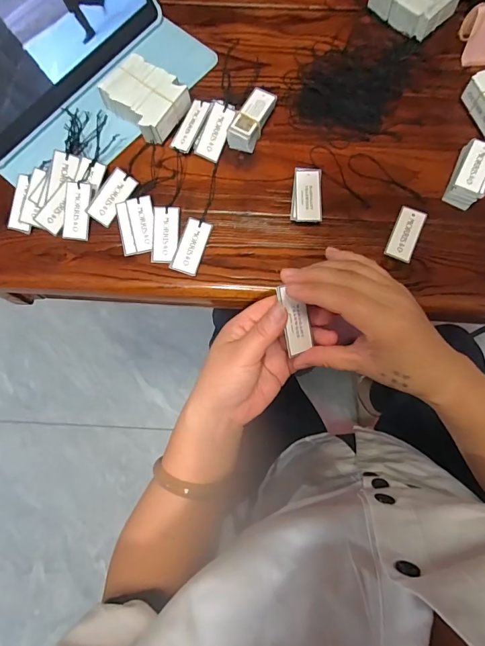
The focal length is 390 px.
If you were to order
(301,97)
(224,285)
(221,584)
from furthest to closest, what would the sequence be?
(301,97)
(224,285)
(221,584)

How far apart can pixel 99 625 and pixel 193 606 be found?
0.08 m

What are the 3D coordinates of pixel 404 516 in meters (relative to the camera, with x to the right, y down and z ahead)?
(0.100, 0.120, 0.243)

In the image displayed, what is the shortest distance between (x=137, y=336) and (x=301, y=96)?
2.800 feet

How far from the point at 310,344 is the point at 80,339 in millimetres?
962

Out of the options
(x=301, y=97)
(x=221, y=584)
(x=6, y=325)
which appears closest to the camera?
(x=221, y=584)

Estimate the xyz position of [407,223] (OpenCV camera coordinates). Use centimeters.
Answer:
(16.6, -10.0, 39.4)

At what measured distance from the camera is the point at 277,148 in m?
0.42

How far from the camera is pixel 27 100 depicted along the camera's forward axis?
1.384ft

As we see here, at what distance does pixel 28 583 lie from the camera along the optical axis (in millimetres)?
991

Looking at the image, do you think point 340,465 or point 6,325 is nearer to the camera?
point 340,465

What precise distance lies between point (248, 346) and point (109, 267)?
0.18 meters

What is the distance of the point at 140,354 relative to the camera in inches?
45.09

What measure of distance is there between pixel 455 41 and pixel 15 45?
0.48m

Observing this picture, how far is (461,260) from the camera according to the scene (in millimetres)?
383

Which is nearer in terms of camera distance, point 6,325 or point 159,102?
point 159,102

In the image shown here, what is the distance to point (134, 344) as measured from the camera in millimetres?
1136

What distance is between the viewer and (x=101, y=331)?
112.9 centimetres

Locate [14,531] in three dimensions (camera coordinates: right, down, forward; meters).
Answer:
(-0.589, 0.539, 1.011)

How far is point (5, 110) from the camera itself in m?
0.41

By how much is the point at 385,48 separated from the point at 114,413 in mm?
976

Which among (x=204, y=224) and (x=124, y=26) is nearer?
(x=204, y=224)

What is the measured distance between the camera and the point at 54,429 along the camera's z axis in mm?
1045
